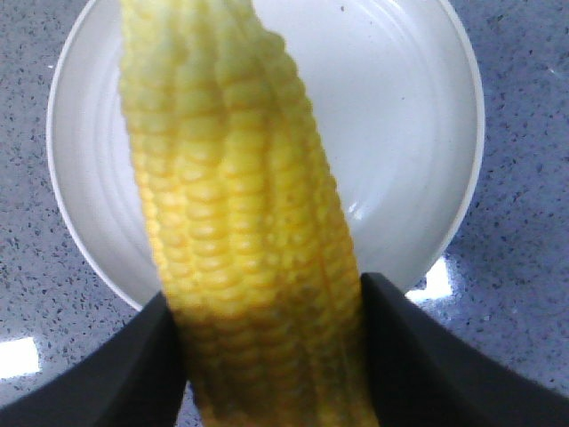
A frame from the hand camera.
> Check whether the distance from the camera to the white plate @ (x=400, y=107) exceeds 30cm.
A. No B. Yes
A.
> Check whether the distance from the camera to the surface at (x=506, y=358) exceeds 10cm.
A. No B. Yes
B.
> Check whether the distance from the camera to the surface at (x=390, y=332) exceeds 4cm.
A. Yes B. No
A.
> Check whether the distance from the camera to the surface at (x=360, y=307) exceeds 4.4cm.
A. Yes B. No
A.
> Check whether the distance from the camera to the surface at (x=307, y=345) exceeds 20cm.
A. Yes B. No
B.
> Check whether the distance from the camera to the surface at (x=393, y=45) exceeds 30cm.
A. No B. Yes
A.
